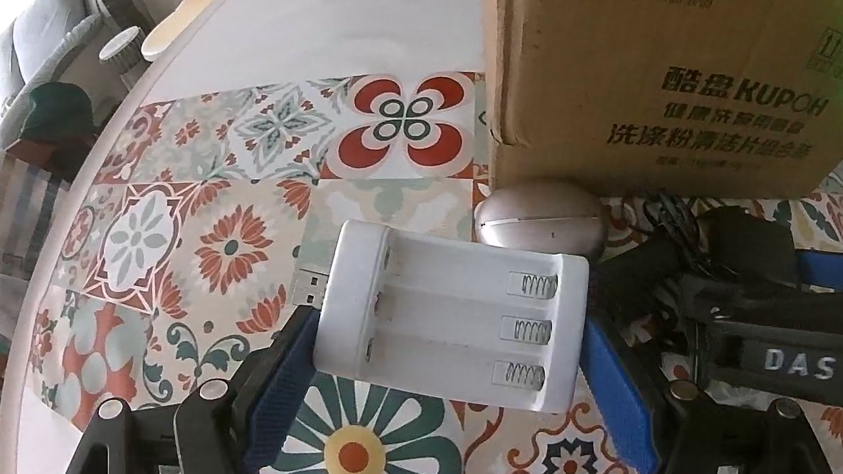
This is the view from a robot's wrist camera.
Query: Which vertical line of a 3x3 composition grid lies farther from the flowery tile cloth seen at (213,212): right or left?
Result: right
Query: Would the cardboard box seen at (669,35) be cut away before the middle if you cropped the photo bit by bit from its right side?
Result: yes
